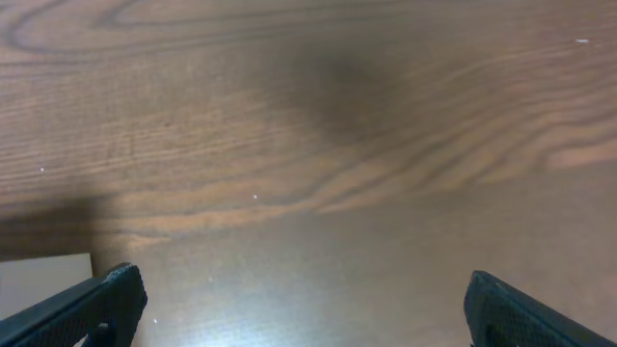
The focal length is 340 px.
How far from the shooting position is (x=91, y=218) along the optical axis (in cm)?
31.8

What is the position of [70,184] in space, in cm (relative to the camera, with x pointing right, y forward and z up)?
(-23.5, 32.3, -1.1)

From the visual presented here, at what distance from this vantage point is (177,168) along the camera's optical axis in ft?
1.069

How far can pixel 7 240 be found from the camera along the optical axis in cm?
31.3

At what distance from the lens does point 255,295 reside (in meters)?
0.305

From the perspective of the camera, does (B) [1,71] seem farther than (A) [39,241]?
Yes

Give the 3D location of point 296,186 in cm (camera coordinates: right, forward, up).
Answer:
(-1.2, 32.3, -1.2)

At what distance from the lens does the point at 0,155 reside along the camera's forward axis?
0.328 meters

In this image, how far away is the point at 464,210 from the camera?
319 millimetres

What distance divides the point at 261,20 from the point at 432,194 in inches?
9.82

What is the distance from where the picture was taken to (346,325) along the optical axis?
0.300m

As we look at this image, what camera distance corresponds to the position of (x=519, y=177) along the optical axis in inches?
12.75

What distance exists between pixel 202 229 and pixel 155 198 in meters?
0.055

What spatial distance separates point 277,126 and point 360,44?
4.82 inches

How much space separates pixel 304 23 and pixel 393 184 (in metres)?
0.191

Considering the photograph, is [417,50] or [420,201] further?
[417,50]

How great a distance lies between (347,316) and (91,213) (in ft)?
0.854

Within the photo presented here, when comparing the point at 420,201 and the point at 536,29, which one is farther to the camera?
the point at 536,29

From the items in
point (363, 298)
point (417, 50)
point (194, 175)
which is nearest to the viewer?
point (363, 298)

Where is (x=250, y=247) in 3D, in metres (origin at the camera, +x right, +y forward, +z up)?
(-0.054, 0.313, -0.069)

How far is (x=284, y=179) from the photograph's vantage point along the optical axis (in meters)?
0.324

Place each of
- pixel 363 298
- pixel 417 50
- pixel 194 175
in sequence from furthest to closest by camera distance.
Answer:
pixel 417 50 → pixel 194 175 → pixel 363 298

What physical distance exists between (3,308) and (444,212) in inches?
13.56
